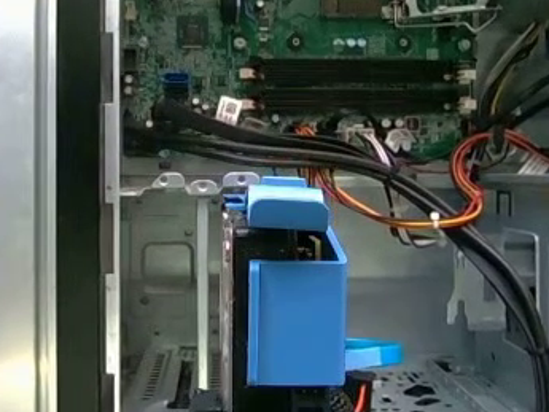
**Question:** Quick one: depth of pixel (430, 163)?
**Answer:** Roughly 0.44 meters.

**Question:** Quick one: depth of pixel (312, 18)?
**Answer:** Roughly 0.43 meters.

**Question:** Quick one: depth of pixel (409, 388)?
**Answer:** Roughly 0.42 meters.

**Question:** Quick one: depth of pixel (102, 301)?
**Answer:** Roughly 0.27 meters.

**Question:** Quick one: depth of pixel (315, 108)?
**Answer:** Roughly 0.43 meters.

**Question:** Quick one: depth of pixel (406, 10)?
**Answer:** Roughly 0.43 meters.

